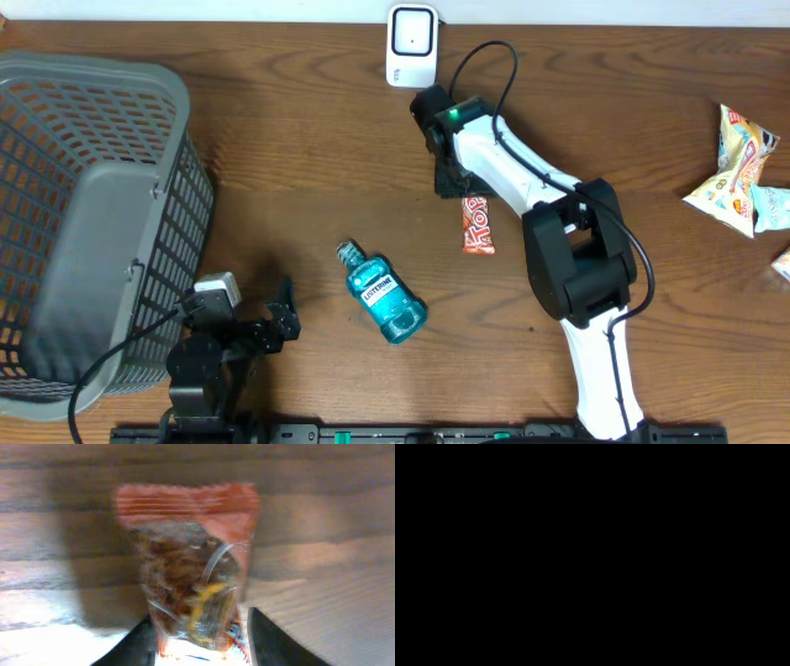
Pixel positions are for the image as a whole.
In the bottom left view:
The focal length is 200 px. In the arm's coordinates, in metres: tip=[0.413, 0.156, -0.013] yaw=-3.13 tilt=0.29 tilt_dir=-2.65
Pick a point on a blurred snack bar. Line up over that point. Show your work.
Blurred snack bar: at (185, 555)
Spot straight below the gripper: (195, 627)
Gap right in the image ≈ -0.007 m
Gap up in the image ≈ 0.039 m
Image right, in the arm's axes = (cos(yaw), sin(yaw)) = (cos(-3.13), sin(-3.13)) = (-1.000, -0.012)
Image up, in the arm's axes = (-sin(yaw), cos(yaw)) = (0.012, -1.000)
Move = gap right × image right + gap up × image up = -0.007 × (-1.000, -0.012) + 0.039 × (0.012, -1.000) = (0.007, -0.039) m
New position = tip + move = (0.413, 0.156) + (0.007, -0.039) = (0.420, 0.117) m
Distance to move = √(0.007² + (-0.039)²) = 0.040 m
Lined up before moving (within 0.02 m)? 0.040 ≥ 0.02, so no
